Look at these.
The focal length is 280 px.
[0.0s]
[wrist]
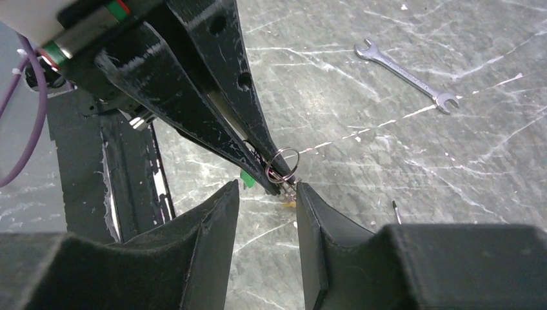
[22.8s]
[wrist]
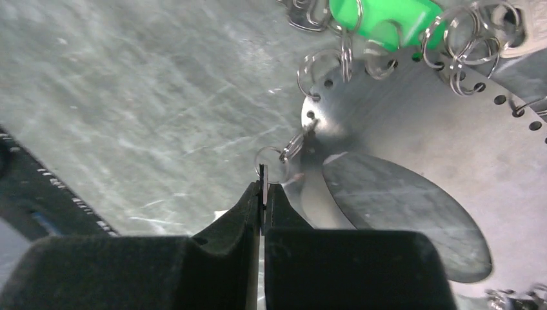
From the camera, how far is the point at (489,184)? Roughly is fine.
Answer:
14cm.
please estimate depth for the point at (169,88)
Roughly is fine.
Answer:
16cm.
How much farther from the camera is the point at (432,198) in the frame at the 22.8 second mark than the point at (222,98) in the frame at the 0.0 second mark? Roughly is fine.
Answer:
2cm.
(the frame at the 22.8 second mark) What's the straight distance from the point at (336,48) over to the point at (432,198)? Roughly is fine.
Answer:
10cm.
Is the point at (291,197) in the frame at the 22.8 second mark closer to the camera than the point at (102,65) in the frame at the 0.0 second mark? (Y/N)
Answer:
N.
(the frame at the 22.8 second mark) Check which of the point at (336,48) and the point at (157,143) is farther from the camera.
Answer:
The point at (157,143).
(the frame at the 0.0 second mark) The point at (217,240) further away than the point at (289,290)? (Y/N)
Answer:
N.
